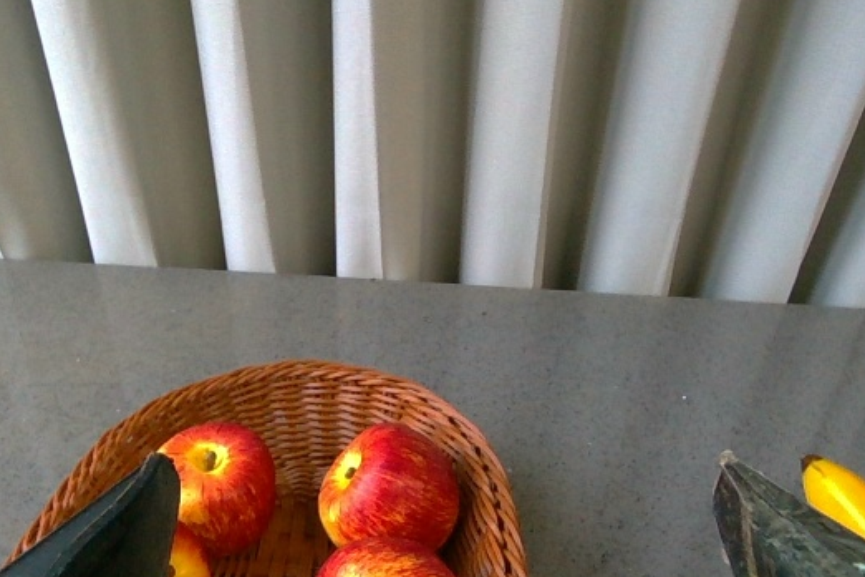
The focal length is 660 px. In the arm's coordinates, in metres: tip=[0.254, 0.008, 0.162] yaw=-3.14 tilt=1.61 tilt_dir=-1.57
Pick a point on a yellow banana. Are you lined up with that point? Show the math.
Yellow banana: pixel (836, 488)
Where the gripper would land if lowered straight down: below the picture
Gap right in the picture ≈ 0.272 m
Gap up in the picture ≈ 0.226 m
Picture right, in the arm's axes = (cos(yaw), sin(yaw)) = (cos(-3.14), sin(-3.14)) = (-1.000, -0.002)
Picture up, in the arm's axes = (-sin(yaw), cos(yaw)) = (0.002, -1.000)
Move = gap right * picture right + gap up * picture up = 0.272 * (-1.000, -0.002) + 0.226 * (0.002, -1.000) = (-0.272, -0.227) m
Goal = tip + move = (0.254, 0.008) + (-0.272, -0.227) = (-0.018, -0.219) m
Length of the move = sqrt((-0.272)^2 + (-0.227)^2) = 0.354 m
Lined up (within 0.02 m)? 0.354 >= 0.02, so no
